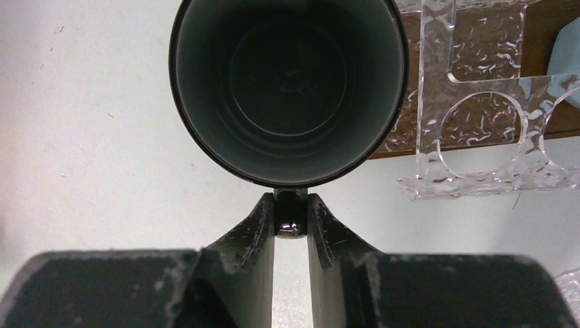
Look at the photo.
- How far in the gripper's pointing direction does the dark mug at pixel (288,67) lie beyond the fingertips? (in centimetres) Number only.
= 4.4
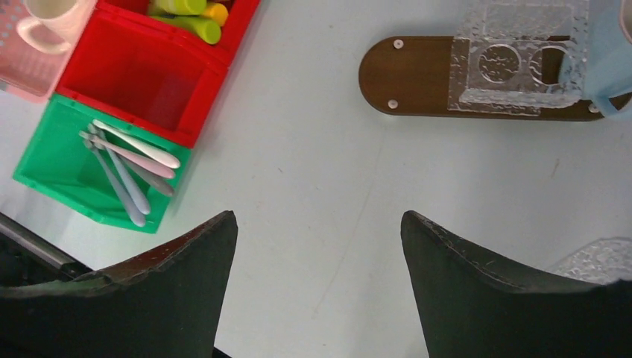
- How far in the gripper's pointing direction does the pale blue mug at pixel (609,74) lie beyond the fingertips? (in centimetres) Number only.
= 17.7
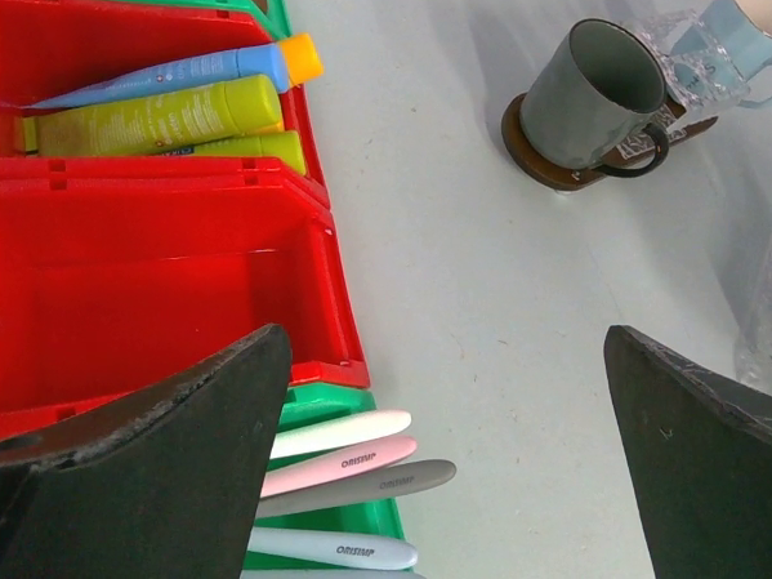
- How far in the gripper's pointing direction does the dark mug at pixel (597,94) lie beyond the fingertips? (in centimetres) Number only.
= 27.0
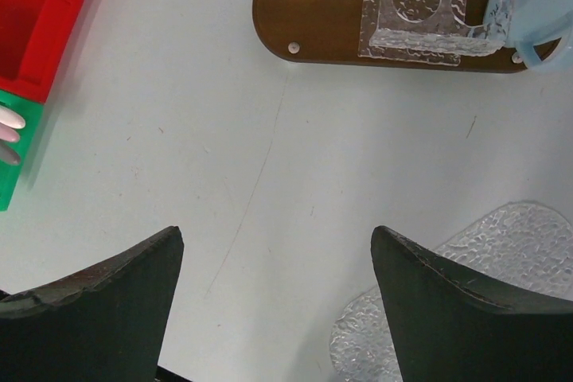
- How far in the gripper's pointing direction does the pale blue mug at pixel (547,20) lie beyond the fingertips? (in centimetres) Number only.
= 18.5
